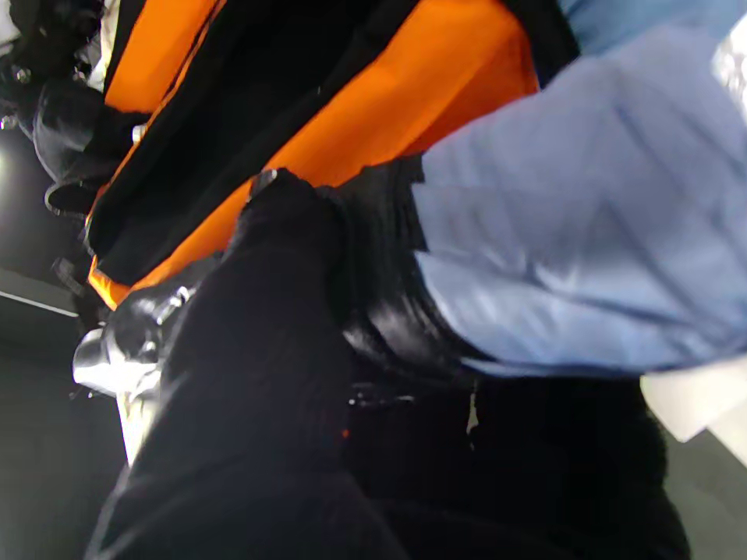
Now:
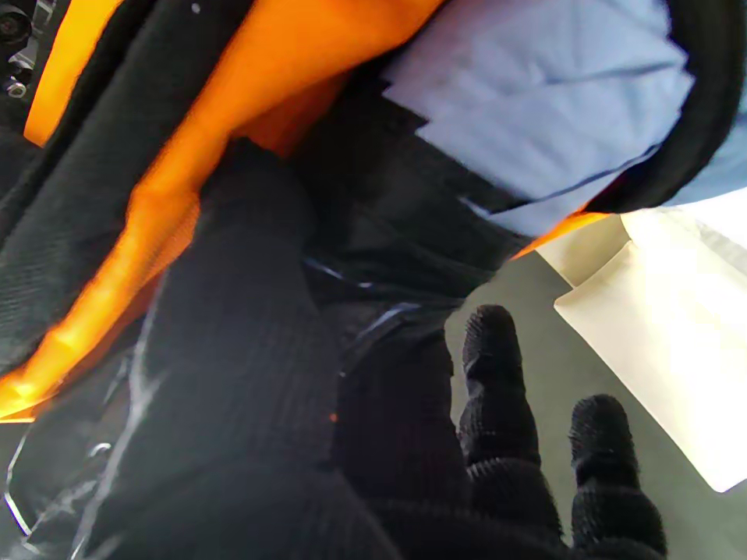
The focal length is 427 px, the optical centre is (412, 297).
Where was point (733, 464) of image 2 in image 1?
[694, 415]
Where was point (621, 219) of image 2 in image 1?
hidden
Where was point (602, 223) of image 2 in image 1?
hidden
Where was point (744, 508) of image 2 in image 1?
[704, 454]
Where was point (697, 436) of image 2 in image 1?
[663, 393]
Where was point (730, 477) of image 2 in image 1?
[691, 427]
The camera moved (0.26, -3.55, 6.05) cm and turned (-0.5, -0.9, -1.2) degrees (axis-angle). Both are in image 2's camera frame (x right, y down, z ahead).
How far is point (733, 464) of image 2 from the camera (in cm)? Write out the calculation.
Same point in image 1: (694, 415)
Lens distortion: small
With the camera's turn undone = (694, 415) rotated by (0.5, 0.9, 1.2) degrees = (700, 418)
Parallax in y = 418 - 464 = -46 px
Pixels from centre = 418 - 297 = 121 px
Depth = (focal length × move down - pixels from centre × move ahead) / parallax = (427 × (-3.55) - 121 × 6.05) / (-46) = (-1515.85 - 732.05) / (-46) = -2247.9 / (-46) = 48.9 cm
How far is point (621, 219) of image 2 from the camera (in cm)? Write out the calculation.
Same point in image 1: hidden, so can't triangulate
Depth by eye ≈ 63.5 cm
